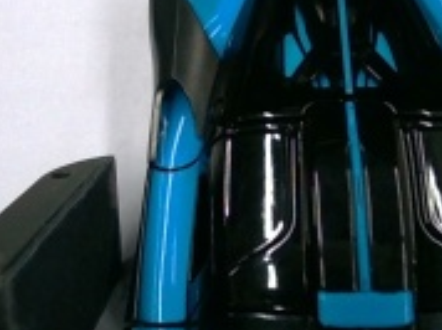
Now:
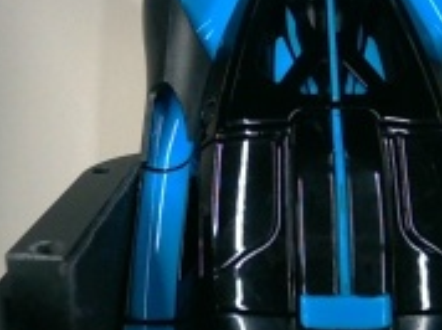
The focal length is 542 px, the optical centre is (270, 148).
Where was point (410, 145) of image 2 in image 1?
moved
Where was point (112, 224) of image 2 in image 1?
on the gripper
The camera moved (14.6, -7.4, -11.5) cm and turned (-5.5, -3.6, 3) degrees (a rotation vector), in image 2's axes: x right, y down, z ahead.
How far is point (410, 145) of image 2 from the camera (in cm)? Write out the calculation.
Match in image 1: it moved, so can't triangulate
Depth ~ 8.2 cm
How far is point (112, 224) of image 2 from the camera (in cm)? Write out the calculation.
Match in image 1: it moves with the camera, so can't triangulate
Depth ~ 7.5 cm
